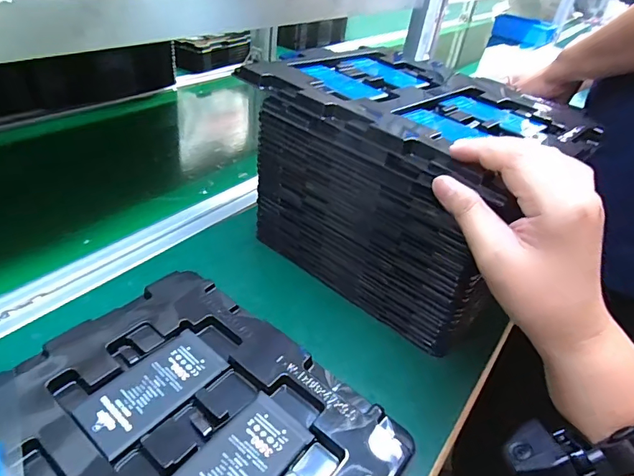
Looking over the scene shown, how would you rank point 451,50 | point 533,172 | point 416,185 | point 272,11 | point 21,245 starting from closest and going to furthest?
1. point 533,172
2. point 416,185
3. point 272,11
4. point 21,245
5. point 451,50

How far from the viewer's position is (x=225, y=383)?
0.919 ft

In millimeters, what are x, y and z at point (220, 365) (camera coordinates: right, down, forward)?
(-65, 86, 292)

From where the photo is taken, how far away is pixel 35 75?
0.632 m

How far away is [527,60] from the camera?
3.706ft

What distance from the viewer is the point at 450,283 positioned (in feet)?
1.061

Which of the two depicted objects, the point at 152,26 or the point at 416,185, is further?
the point at 152,26

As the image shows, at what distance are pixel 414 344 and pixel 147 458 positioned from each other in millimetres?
222

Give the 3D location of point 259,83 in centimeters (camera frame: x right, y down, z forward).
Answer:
(-5.1, -13.7, 38.4)

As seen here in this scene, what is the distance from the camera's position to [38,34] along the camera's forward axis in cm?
28.6

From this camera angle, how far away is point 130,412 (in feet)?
0.850

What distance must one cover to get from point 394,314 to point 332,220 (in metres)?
0.097

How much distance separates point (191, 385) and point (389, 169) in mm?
200

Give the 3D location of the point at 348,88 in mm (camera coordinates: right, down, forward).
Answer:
(30, -138, 401)

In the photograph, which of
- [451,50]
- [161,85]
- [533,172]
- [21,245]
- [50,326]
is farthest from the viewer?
[451,50]

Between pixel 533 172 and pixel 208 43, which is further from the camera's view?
pixel 208 43

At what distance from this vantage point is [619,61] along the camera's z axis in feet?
1.452

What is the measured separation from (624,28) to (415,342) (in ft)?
1.186

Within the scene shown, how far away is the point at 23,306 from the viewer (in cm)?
35.7

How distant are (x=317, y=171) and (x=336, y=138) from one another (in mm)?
36

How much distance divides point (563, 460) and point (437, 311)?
0.428ft

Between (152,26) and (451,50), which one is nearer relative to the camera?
(152,26)

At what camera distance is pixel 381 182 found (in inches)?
12.68
